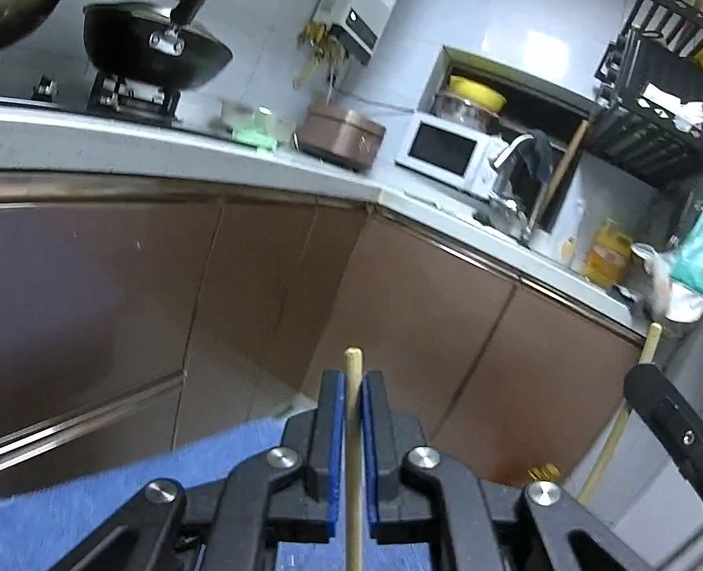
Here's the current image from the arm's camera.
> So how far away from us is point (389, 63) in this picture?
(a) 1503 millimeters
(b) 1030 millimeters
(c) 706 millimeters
a
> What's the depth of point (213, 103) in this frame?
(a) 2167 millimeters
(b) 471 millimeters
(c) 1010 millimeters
c
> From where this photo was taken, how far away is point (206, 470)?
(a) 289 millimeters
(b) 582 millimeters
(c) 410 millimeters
c
